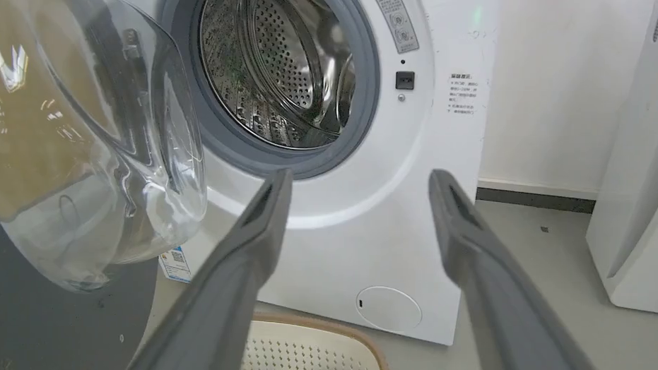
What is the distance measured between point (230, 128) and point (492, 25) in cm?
44.3

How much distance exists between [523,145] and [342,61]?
1.674 feet

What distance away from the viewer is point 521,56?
75.5cm

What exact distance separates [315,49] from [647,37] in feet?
2.127

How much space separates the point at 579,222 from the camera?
0.873 m

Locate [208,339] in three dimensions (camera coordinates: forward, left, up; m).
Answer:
(0.066, 0.021, -0.028)

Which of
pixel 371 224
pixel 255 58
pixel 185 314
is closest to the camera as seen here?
pixel 185 314

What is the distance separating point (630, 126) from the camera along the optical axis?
1.931 ft

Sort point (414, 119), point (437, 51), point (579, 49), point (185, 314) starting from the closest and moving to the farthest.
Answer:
1. point (185, 314)
2. point (437, 51)
3. point (414, 119)
4. point (579, 49)

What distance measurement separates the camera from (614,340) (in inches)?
23.51

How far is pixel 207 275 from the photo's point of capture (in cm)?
7.7

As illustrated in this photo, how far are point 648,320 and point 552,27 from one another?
62.4 cm

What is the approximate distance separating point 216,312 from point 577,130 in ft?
3.177

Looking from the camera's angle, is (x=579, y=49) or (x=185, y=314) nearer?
(x=185, y=314)

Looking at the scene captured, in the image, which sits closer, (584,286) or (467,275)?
(467,275)

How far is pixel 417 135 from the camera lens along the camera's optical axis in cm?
43.3

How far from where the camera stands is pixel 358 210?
0.515 m

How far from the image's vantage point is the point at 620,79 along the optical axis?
0.702 metres

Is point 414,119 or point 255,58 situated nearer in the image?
point 414,119

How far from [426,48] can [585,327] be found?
61.8 cm

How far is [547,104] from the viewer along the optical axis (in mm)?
787

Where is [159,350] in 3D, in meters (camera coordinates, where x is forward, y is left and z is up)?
(0.062, 0.028, -0.028)

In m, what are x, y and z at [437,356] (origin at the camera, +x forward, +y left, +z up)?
(0.617, -0.191, -0.301)
